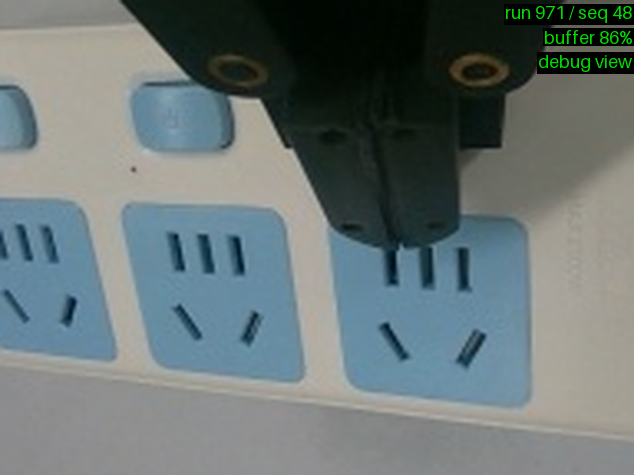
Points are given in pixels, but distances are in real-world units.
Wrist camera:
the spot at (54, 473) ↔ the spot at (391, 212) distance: 177 millimeters
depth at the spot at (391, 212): 91 millimeters
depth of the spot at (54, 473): 229 millimeters
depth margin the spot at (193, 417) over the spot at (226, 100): 72 millimeters
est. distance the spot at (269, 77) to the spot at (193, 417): 139 millimeters
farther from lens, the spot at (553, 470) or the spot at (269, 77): the spot at (553, 470)
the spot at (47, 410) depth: 221 millimeters
